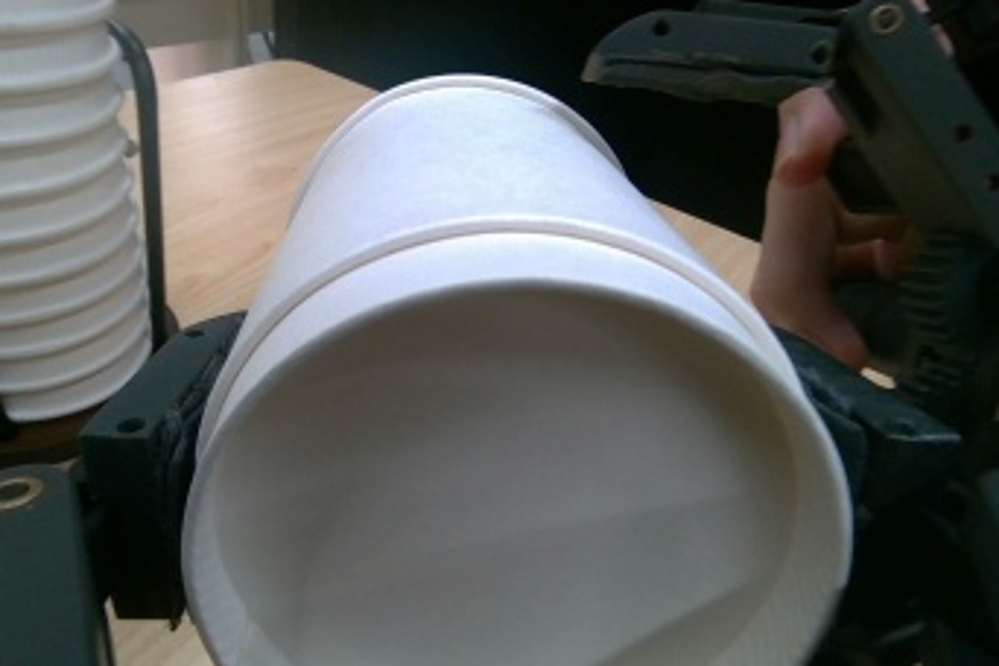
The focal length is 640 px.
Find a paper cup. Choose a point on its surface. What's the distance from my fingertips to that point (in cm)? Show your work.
Where the fingertips would meet: at (464, 386), depth ≈ 11.4 cm
Paper cup: at (518, 498), depth ≈ 6.8 cm
Forward = object depth - fingertip depth = 6.8 - 11.4 = -4.6 cm
Right of the fingertips ≈ 0.2 cm
Down from the fingertips ≈ 0.9 cm
Total distance = sqrt(forward^2 + right^2 + down^2) = sqrt((-4.6)^2 + 0.2^2 + 0.9^2) = 4.7 cm
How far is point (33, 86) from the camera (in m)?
0.162
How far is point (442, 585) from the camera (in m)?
0.072
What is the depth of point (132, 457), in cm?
6.9
